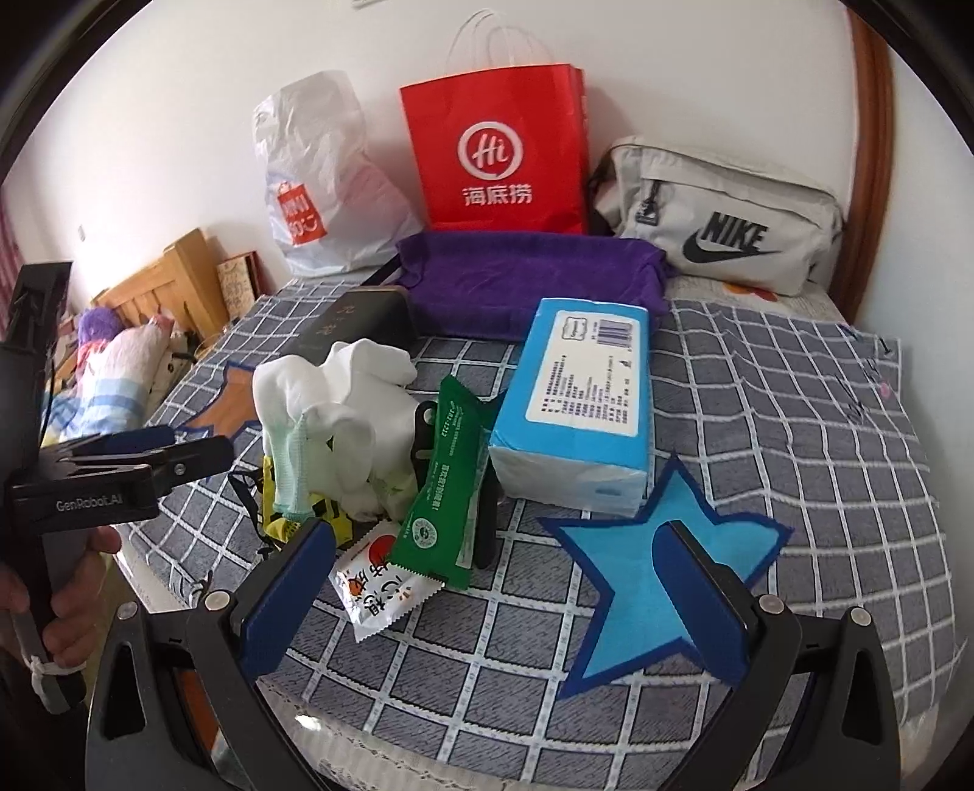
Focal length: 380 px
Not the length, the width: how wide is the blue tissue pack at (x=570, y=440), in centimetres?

~8.6 cm

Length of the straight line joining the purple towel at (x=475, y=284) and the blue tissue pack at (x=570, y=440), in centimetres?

~30.1 cm

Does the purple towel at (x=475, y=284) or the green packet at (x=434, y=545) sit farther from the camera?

the purple towel

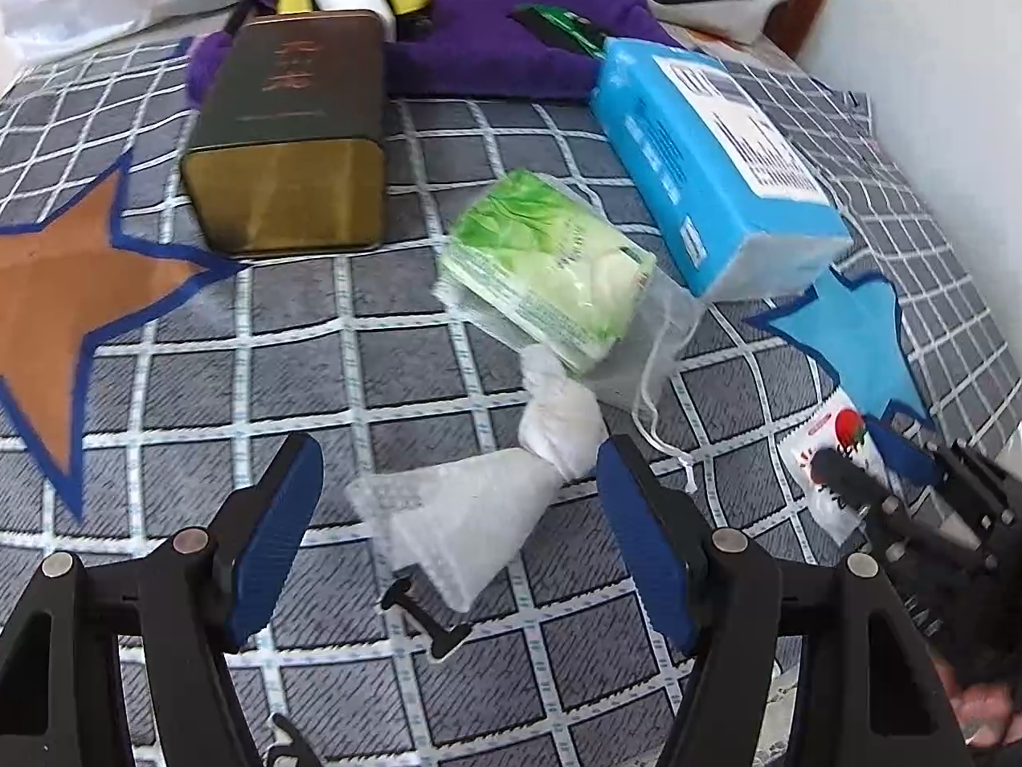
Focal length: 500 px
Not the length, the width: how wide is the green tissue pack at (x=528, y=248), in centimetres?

~7.4 cm

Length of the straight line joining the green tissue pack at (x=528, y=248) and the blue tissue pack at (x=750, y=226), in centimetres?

~9.4 cm

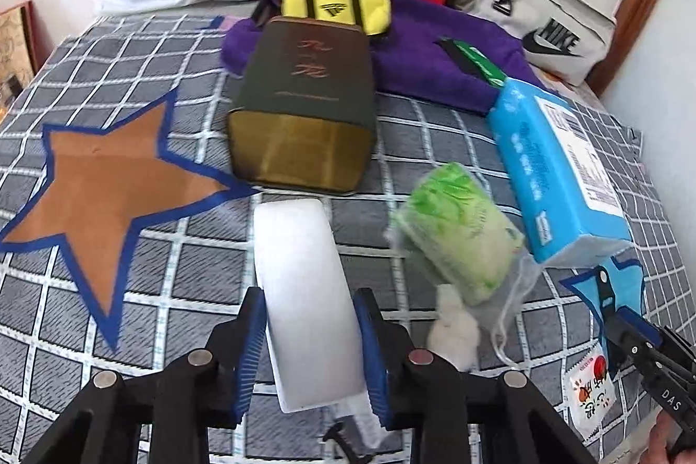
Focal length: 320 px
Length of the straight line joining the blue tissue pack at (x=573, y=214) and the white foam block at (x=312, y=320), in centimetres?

~18.2 cm

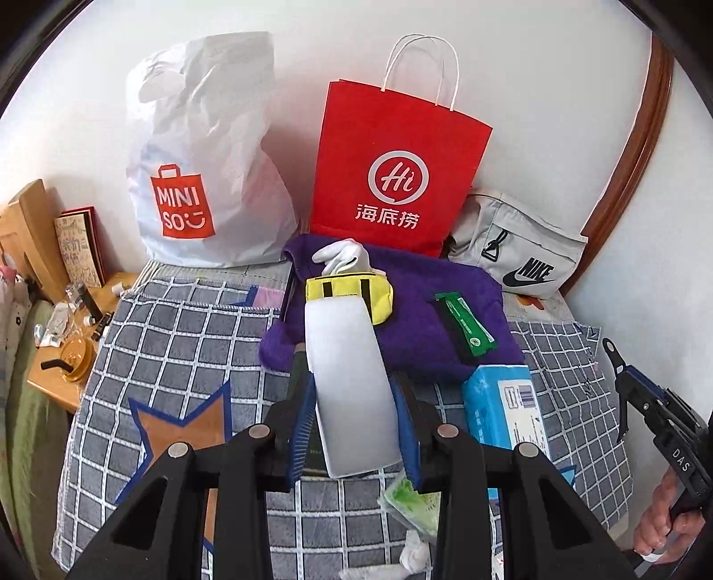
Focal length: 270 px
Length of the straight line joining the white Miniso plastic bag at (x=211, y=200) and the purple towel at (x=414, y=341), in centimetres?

~30.9 cm

